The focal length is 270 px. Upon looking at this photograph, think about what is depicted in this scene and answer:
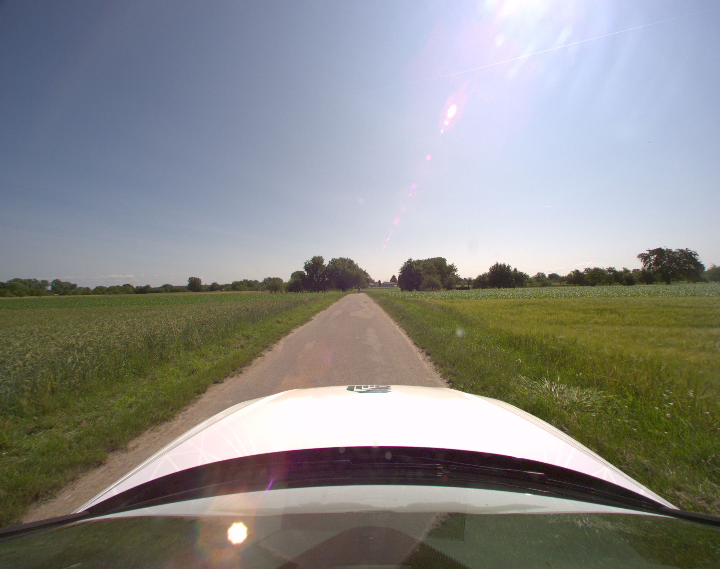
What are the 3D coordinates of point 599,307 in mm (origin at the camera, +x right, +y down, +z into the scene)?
(11782, 1226, 13528)

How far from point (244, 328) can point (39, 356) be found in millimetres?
4723

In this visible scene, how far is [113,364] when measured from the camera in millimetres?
4849

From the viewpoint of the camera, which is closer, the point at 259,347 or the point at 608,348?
the point at 608,348

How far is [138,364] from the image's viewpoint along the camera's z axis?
4.71m

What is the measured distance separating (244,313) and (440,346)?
906 cm

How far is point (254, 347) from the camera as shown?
6.68 metres

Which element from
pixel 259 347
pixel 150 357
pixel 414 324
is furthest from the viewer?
pixel 414 324

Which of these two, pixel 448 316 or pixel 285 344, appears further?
pixel 448 316

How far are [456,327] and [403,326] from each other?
215 cm

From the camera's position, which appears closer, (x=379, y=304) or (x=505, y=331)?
(x=505, y=331)

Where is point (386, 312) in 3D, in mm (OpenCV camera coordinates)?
(1174, 1580, 14536)

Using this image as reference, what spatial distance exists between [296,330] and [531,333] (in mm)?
7197

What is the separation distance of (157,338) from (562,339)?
896 centimetres

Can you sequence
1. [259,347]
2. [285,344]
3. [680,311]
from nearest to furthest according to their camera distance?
[259,347]
[285,344]
[680,311]

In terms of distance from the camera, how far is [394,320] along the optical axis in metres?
11.2

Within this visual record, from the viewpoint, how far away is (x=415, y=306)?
13.4 metres

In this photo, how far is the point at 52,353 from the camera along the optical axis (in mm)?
4580

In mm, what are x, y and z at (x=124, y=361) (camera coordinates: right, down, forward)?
(-4234, 1358, 4744)

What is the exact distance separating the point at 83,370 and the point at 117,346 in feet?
4.12

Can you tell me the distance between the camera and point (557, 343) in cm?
501

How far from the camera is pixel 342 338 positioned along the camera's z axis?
769cm

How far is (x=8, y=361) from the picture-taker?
14.3ft
